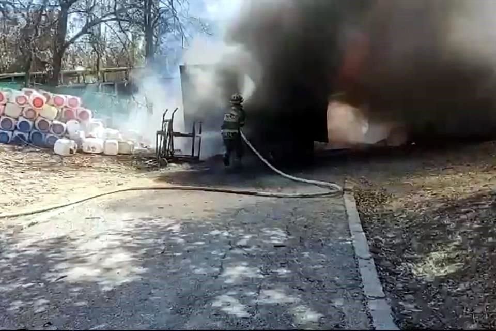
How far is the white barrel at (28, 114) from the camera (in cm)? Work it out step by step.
Edges: (21, 113), (37, 113)
Real size ~ 36.8 cm
Size in the image = 37 - 21 = 16 px
Focal length ~ 570 px
Distance from the camera = focal length * real size / size in the image = 570 * 36.8 / 16 = 1311.0 cm
